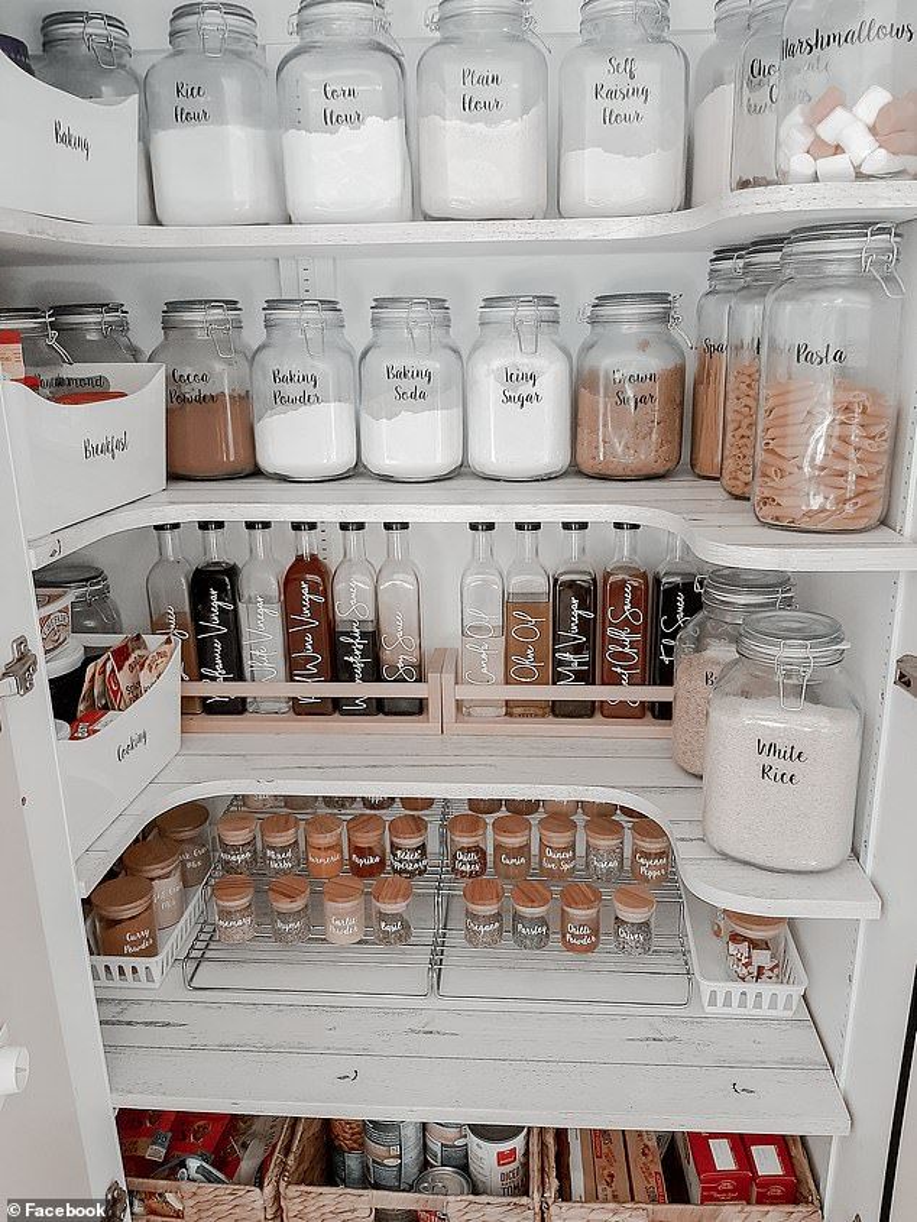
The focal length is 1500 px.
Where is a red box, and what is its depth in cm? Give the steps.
Position in the image: (715, 1167)
Endpoints: (686, 1133), (744, 1203)
Size in the image = sqrt((744 - 686)^2 + (1203 - 1133)^2) = 91 px
Actual size ≈ 9.6 cm
Depth = focal length * actual size / size in the image = 1500 * 9.6 / 91 = 158.2 cm
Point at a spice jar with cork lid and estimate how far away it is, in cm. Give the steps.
Position in the image: (161, 875)
Endpoints: (146, 840), (175, 924)
Size in the image = sqrt((175 - 146)^2 + (924 - 840)^2) = 89 px
Actual size ≈ 10.2 cm
Depth = focal length * actual size / size in the image = 1500 * 10.2 / 89 = 171.9 cm
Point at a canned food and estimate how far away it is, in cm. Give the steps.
Position in the image: (498, 1160)
Endpoints: (492, 1125), (505, 1195)
Size in the image = sqrt((505 - 492)^2 + (1195 - 1125)^2) = 71 px
Actual size ≈ 7.5 cm
Depth = focal length * actual size / size in the image = 1500 * 7.5 / 71 = 158.5 cm
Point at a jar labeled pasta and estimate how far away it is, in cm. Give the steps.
Position in the image: (829, 381)
Endpoints: (815, 528), (846, 227)
Size in the image = sqrt((846 - 815)^2 + (528 - 227)^2) = 303 px
Actual size ≈ 27.2 cm
Depth = focal length * actual size / size in the image = 1500 * 27.2 / 303 = 134.7 cm
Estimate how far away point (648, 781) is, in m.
1.61
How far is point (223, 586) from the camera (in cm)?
168.0
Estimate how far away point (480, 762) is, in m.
1.65
